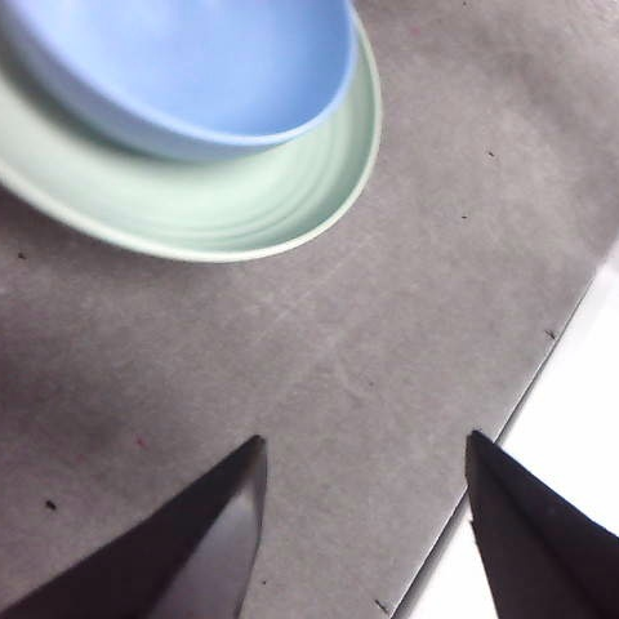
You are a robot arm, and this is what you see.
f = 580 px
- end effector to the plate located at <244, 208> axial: 21.7 cm
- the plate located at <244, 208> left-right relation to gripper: left
